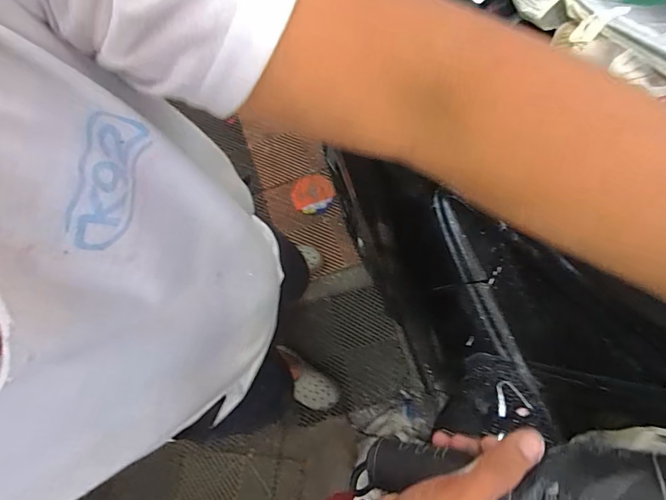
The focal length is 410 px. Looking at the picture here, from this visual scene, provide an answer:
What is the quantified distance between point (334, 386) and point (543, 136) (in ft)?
4.519

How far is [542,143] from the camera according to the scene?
16.7 cm

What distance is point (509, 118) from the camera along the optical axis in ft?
0.554

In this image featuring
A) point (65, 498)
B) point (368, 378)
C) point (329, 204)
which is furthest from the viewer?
point (329, 204)

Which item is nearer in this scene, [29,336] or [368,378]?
[29,336]

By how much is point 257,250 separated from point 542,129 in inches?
13.24

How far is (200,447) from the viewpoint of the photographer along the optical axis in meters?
1.407

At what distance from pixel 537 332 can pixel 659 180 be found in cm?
39.2

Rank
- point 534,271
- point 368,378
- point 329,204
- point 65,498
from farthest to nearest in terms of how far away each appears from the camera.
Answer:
point 329,204, point 368,378, point 534,271, point 65,498

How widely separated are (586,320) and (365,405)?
1.111 metres

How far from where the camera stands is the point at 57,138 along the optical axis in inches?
8.07

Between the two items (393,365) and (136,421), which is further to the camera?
(393,365)

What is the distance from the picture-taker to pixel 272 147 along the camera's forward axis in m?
1.641

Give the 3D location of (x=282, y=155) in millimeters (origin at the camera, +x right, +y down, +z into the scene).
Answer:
(-191, -378, 1641)

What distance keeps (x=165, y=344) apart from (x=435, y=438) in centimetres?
22.4

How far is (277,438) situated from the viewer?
1430 mm

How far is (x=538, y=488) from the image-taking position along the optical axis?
0.237 metres

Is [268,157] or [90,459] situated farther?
[268,157]

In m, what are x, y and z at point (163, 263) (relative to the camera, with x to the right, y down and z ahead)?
(-0.115, 0.009, 0.295)

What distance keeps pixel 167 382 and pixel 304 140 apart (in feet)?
4.458

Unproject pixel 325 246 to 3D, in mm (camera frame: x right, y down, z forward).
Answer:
(-21, -15, 1564)

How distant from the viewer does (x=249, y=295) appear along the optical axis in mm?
457

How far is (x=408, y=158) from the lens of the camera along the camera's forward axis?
21.6cm
